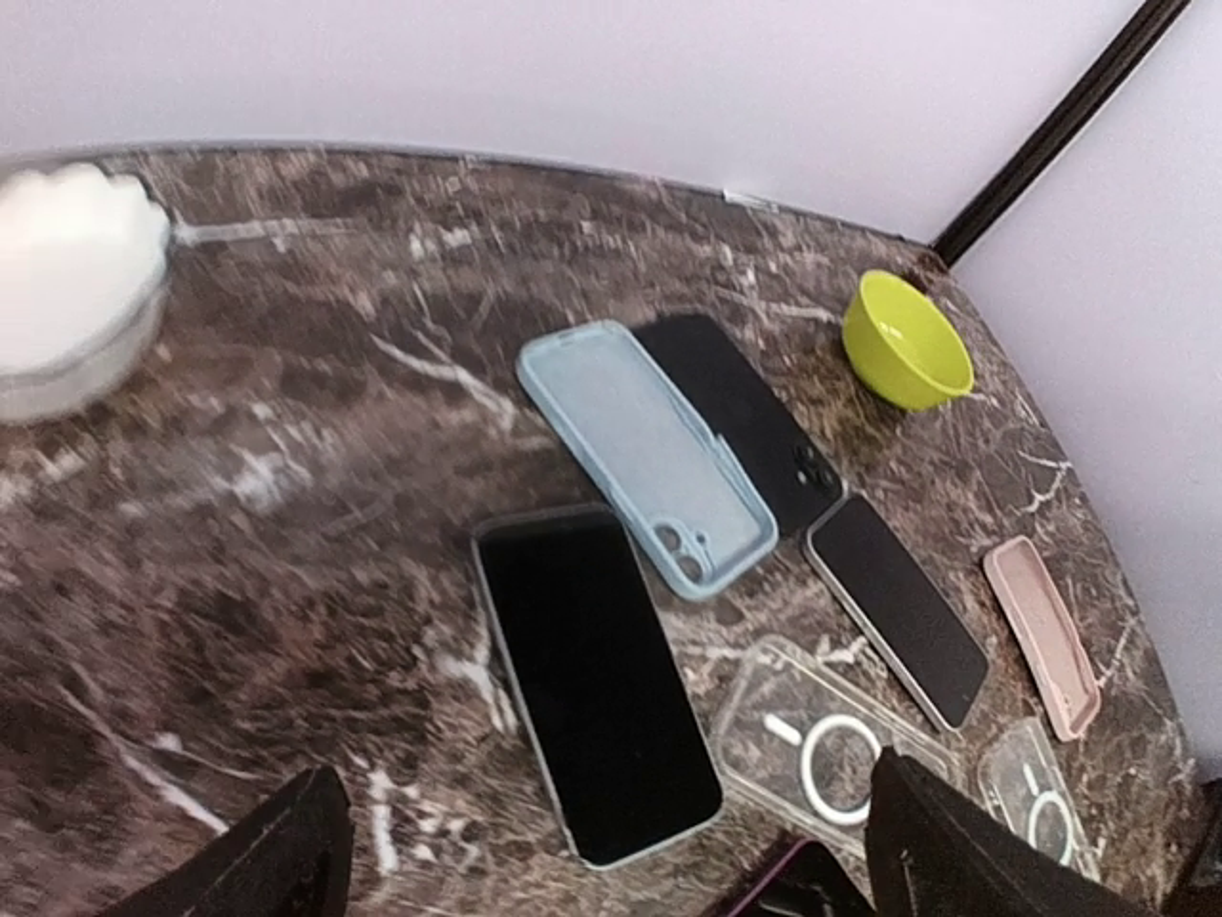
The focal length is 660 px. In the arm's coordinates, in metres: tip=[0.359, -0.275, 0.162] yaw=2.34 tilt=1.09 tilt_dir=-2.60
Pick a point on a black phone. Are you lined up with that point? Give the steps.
Black phone: pixel (608, 717)
Spot straight below the gripper: (446, 836)
Gap right in the image ≈ 0.060 m
Gap up in the image ≈ 0.050 m
Image right, in the arm's axes = (cos(yaw), sin(yaw)) = (cos(2.34), sin(2.34)) = (-0.696, 0.718)
Image up, in the arm's axes = (-sin(yaw), cos(yaw)) = (-0.718, -0.696)
Move = gap right × image right + gap up × image up = 0.060 × (-0.696, 0.718) + 0.050 × (-0.718, -0.696) = (-0.078, 0.008) m
Goal = tip + move = (0.359, -0.275) + (-0.078, 0.008) = (0.281, -0.267) m
Length of the move = √((-0.078)² + 0.008²) = 0.078 m
Lined up (within 0.02 m)? 0.078 ≥ 0.02, so no
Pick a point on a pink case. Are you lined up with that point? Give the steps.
Pink case: pixel (1016, 572)
Spot straight below the gripper: (446, 836)
Gap right in the image ≈ 0.390 m
Gap up in the image ≈ 0.160 m
Image right, in the arm's axes = (cos(yaw), sin(yaw)) = (cos(2.34), sin(2.34)) = (-0.696, 0.718)
Image up, in the arm's axes = (-sin(yaw), cos(yaw)) = (-0.718, -0.696)
Move = gap right × image right + gap up × image up = 0.390 × (-0.696, 0.718) + 0.160 × (-0.718, -0.696) = (-0.386, 0.169) m
Goal = tip + move = (0.359, -0.275) + (-0.386, 0.169) = (-0.027, -0.106) m
Length of the move = √((-0.386)² + 0.169²) = 0.421 m
Lined up (within 0.02 m)? 0.421 ≥ 0.02, so no
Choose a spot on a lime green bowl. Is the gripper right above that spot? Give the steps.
Lime green bowl: pixel (905, 367)
Spot straight below the gripper: (446, 836)
Gap right in the image ≈ 0.256 m
Gap up in the image ≈ 0.269 m
Image right, in the arm's axes = (cos(yaw), sin(yaw)) = (cos(2.34), sin(2.34)) = (-0.696, 0.718)
Image up, in the arm's axes = (-sin(yaw), cos(yaw)) = (-0.718, -0.696)
Move = gap right × image right + gap up × image up = 0.256 × (-0.696, 0.718) + 0.269 × (-0.718, -0.696) = (-0.371, -0.003) m
Goal = tip + move = (0.359, -0.275) + (-0.371, -0.003) = (-0.012, -0.278) m
Length of the move = √((-0.371)² + (-0.003)²) = 0.371 m
Lined up (within 0.02 m)? 0.371 ≥ 0.02, so no
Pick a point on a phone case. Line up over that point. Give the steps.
Phone case: pixel (684, 497)
Spot straight below the gripper: (446, 836)
Gap right in the image ≈ 0.102 m
Gap up in the image ≈ 0.163 m
Image right, in the arm's axes = (cos(yaw), sin(yaw)) = (cos(2.34), sin(2.34)) = (-0.696, 0.718)
Image up, in the arm's axes = (-sin(yaw), cos(yaw)) = (-0.718, -0.696)
Move = gap right × image right + gap up × image up = 0.102 × (-0.696, 0.718) + 0.163 × (-0.718, -0.696) = (-0.188, -0.040) m
Goal = tip + move = (0.359, -0.275) + (-0.188, -0.040) = (0.171, -0.315) m
Length of the move = √((-0.188)² + (-0.040)²) = 0.192 m
Lined up before moving (within 0.02 m)? 0.192 ≥ 0.02, so no
